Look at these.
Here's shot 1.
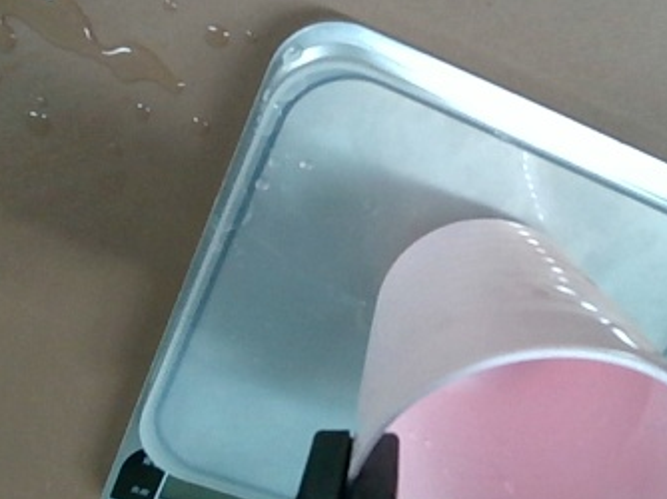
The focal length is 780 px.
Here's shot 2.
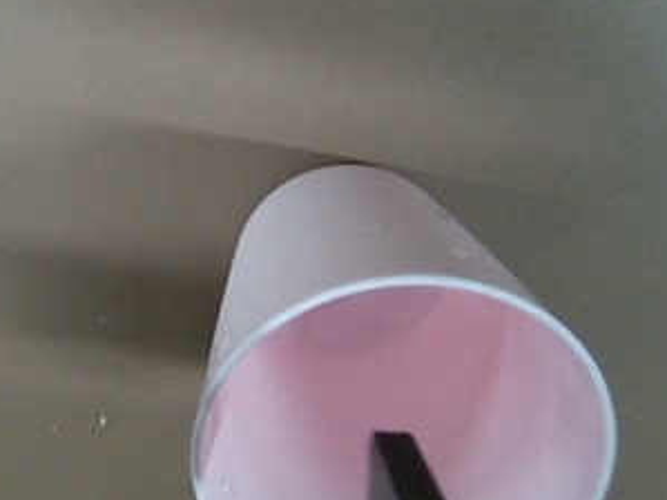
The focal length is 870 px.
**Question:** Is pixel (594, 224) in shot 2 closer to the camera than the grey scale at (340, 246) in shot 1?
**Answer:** no

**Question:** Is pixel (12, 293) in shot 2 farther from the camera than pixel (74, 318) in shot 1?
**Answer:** no

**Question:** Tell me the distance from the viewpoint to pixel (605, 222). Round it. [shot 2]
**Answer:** 0.25 m

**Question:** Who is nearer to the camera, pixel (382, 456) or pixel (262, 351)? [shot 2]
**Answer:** pixel (382, 456)

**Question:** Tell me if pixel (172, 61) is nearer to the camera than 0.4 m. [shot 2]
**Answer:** yes

